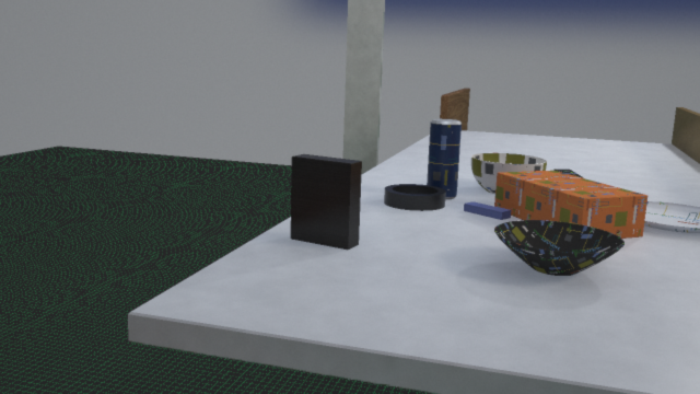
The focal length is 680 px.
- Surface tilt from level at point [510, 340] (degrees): 0
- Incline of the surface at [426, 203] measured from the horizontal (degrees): 90
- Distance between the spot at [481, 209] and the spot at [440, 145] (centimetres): 14.6
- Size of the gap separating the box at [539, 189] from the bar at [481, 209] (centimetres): 1.0
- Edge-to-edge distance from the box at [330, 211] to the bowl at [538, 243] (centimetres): 16.8
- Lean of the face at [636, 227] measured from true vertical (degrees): 0
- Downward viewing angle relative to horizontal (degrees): 12
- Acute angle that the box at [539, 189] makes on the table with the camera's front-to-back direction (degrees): 22
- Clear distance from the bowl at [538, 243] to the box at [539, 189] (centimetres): 6.9
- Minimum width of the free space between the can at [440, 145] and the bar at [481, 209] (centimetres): 6.9
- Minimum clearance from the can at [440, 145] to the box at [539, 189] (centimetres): 8.4
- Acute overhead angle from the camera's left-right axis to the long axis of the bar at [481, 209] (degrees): 47
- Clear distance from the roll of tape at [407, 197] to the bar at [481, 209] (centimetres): 3.5
